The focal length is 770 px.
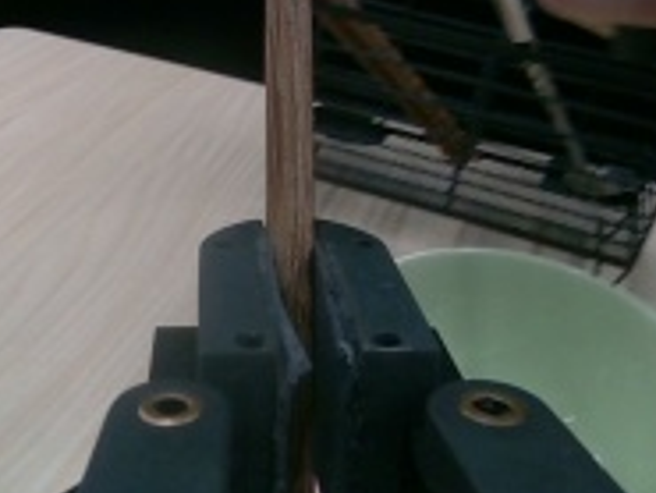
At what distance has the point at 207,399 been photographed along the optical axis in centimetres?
7.2

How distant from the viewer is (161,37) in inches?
50.17

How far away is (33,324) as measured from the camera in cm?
35.1

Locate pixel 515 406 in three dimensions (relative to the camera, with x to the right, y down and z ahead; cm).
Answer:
(1.7, 1.5, 7.5)

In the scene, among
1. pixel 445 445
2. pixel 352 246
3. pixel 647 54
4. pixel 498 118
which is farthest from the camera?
pixel 498 118

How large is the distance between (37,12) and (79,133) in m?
0.956

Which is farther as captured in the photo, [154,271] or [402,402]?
[154,271]

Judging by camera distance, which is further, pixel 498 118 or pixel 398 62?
pixel 498 118

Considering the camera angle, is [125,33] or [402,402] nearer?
[402,402]

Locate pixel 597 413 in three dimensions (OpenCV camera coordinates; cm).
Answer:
(9.7, 6.1, 30.1)

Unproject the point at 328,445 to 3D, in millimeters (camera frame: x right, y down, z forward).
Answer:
(0, 21, 84)

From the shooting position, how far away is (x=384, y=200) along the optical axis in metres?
0.483

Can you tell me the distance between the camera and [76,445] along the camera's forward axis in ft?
0.984

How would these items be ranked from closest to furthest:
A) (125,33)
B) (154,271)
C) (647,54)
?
(647,54) < (154,271) < (125,33)

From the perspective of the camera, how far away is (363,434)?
0.079 m

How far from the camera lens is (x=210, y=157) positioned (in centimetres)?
50.2

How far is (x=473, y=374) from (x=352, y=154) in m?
0.220

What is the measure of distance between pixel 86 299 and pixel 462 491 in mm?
332

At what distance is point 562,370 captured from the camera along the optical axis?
12.22 inches

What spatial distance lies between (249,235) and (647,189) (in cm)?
39.9

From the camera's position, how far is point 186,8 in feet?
4.062
